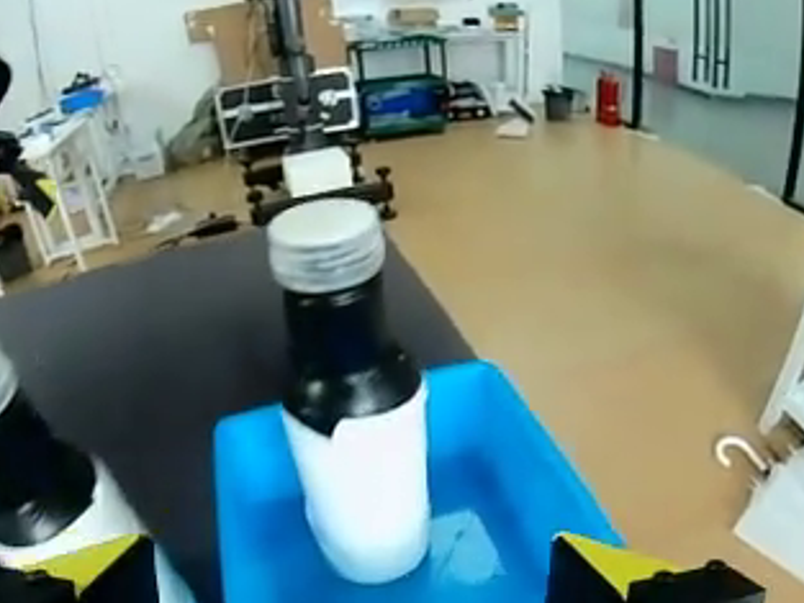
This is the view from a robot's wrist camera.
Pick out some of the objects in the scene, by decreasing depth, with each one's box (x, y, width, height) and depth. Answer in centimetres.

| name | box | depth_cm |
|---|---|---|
| black trash can | [542, 85, 39, 38] | 373.6 |
| red fire extinguisher | [596, 69, 26, 59] | 357.8 |
| black and white bottle | [267, 198, 162, 387] | 20.8 |

